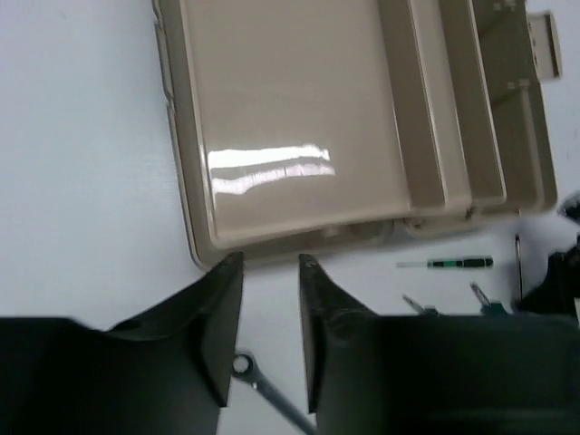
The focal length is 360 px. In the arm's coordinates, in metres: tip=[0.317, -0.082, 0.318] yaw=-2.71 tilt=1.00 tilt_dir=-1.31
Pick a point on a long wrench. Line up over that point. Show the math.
Long wrench: pixel (263, 385)
Spot straight below the gripper: (218, 256)
Offset right in the picture ≈ 0.059 m
Offset up in the picture ≈ -0.164 m
Picture right, in the arm's axes = (cos(yaw), sin(yaw)) = (cos(-2.71), sin(-2.71)) = (-0.908, -0.418)
Picture up, in the arm's axes = (-sin(yaw), cos(yaw)) = (0.418, -0.908)
Move = offset right × picture right + offset up × picture up = 0.059 × (-0.908, -0.418) + (-0.164) × (0.418, -0.908) = (-0.122, 0.124) m
New position = tip + move = (0.317, -0.082) + (-0.122, 0.124) = (0.195, 0.042) m
Distance to move = √((-0.122)² + 0.124²) = 0.174 m
Lined up already (within 0.02 m)? 0.174 ≥ 0.02, so no
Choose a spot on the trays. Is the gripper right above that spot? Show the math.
Trays: pixel (290, 118)
Spot straight below the gripper: (218, 256)
Offset right in the picture ≈ 0.040 m
Offset up in the picture ≈ 0.107 m
Picture right, in the arm's axes = (cos(yaw), sin(yaw)) = (cos(-2.71), sin(-2.71)) = (-0.908, -0.418)
Picture up, in the arm's axes = (-sin(yaw), cos(yaw)) = (0.418, -0.908)
Move = offset right × picture right + offset up × picture up = 0.040 × (-0.908, -0.418) + 0.107 × (0.418, -0.908) = (0.008, -0.114) m
New position = tip + move = (0.317, -0.082) + (0.008, -0.114) = (0.325, -0.196) m
Distance to move = √(0.008² + (-0.114)²) = 0.114 m
Lined up (within 0.02 m)? 0.114 ≥ 0.02, so no
